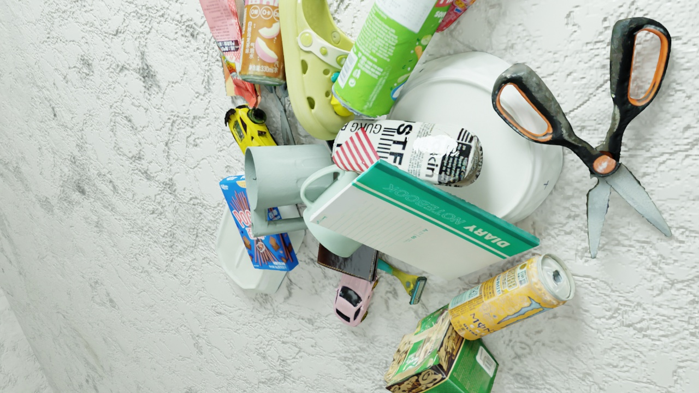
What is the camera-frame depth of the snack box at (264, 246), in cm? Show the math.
Opposite edges: (239, 175), (280, 271)
True size across the line of sight ≈ 16.1 cm
Size in the image = √((280 − 239)² + (271 − 175)²) = 104 px
Focal length ≈ 500 px
Distance from the camera = focal length × true size / size in the image = 500 × 16.1 / 104 = 77.4 cm
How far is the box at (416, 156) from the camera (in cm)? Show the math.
Opposite edges: (333, 140), (482, 161)
True size across the line of sight ≈ 16.3 cm
Size in the image = √((482 − 333)² + (161 − 140)²) = 150 px
Distance from the camera = focal length × true size / size in the image = 500 × 16.3 / 150 = 54.3 cm
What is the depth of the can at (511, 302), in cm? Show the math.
Opposite edges: (450, 322), (569, 271)
True size across the line of sight ≈ 15.0 cm
Size in the image = √((569 − 450)² + (322 − 271)²) = 129 px
Distance from the camera = focal length × true size / size in the image = 500 × 15.0 / 129 = 58.1 cm
